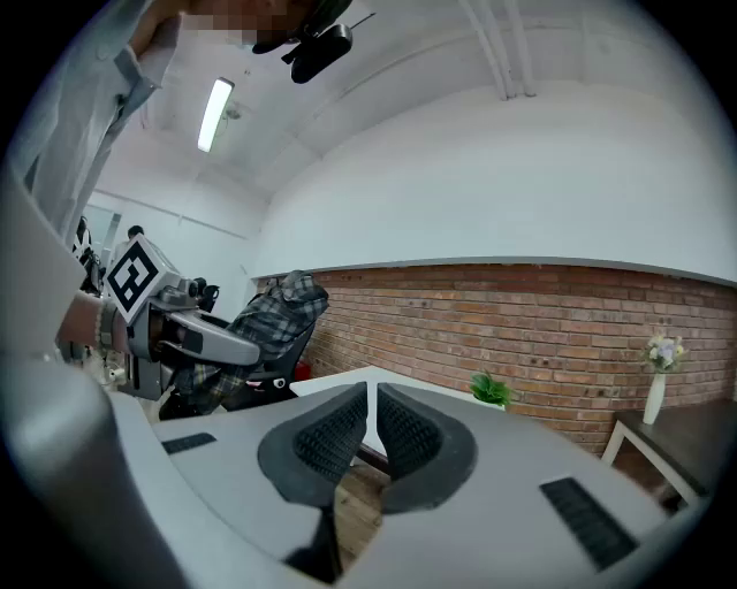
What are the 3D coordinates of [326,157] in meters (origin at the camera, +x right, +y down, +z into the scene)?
(-0.587, -1.903, 2.017)

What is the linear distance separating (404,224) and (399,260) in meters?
0.24

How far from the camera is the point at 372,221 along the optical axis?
124.1 centimetres

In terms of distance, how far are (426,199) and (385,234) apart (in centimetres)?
35.2

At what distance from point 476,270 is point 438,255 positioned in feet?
0.80

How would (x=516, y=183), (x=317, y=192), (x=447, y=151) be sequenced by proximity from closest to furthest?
(x=516, y=183), (x=447, y=151), (x=317, y=192)

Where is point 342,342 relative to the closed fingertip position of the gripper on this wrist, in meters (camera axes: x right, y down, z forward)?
(-0.219, 0.362, 1.353)

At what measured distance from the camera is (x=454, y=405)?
69 mm

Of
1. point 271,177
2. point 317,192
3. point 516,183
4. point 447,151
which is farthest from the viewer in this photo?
point 271,177

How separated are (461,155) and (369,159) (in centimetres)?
89.3

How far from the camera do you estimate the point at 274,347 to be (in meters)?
0.20

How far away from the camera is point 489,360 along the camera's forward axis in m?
0.77

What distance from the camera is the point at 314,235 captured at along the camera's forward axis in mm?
1729

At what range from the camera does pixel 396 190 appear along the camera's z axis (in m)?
1.14

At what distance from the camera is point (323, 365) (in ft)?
5.16

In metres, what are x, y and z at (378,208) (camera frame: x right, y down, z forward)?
(0.071, -0.640, 1.227)

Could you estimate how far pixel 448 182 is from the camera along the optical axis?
2.972ft

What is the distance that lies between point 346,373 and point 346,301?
658mm

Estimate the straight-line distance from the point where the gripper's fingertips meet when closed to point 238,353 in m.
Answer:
0.14

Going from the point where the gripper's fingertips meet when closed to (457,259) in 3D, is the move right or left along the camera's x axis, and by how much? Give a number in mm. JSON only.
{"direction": "right", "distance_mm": 483}

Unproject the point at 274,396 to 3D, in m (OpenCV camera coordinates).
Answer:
(-0.701, 0.763, 1.098)

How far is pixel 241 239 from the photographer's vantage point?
9.714ft

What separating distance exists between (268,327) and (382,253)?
3.334 ft

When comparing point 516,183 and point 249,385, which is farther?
point 249,385

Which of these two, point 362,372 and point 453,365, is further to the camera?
point 362,372

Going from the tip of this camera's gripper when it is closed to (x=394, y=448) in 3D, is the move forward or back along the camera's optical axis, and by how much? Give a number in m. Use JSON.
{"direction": "back", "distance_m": 0.028}
